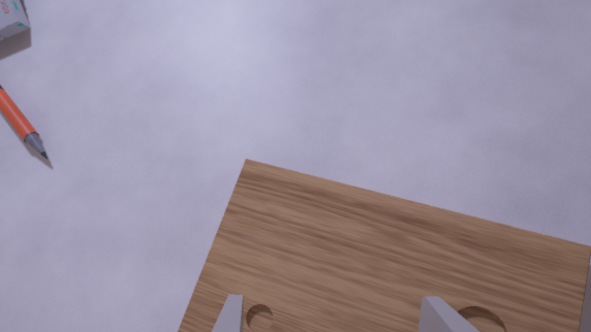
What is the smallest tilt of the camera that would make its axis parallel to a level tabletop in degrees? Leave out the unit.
65
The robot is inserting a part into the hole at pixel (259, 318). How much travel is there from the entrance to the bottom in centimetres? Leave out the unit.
0.3
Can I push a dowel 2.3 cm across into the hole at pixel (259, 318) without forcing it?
no
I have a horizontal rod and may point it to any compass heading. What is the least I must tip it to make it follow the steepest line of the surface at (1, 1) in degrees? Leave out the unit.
25
